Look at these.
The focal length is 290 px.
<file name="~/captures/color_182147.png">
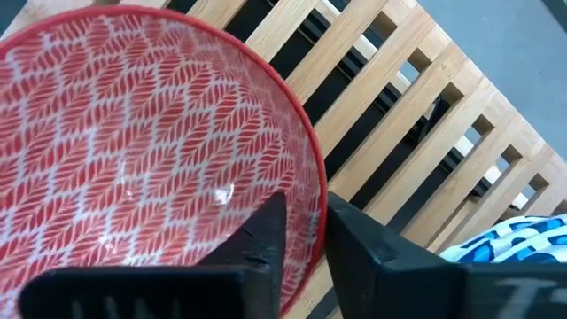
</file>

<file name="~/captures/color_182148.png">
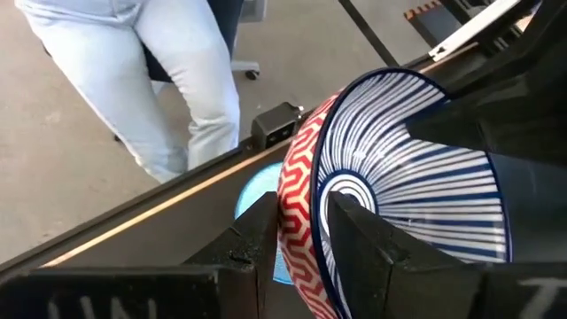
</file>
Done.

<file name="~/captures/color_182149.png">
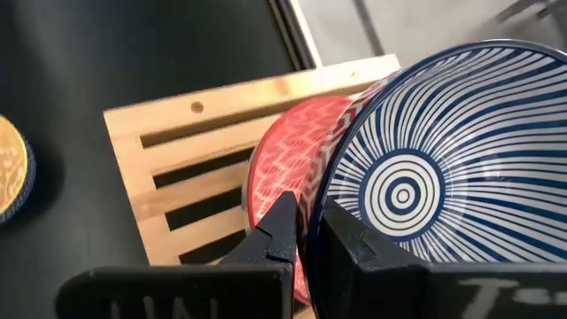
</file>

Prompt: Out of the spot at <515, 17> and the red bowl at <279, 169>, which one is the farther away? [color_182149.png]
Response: spot at <515, 17>

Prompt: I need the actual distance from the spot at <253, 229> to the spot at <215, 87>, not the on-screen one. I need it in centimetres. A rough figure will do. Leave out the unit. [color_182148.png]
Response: 64

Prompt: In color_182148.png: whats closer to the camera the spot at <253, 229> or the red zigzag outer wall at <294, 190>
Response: spot at <253, 229>

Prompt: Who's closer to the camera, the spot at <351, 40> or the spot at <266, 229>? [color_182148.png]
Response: spot at <266, 229>

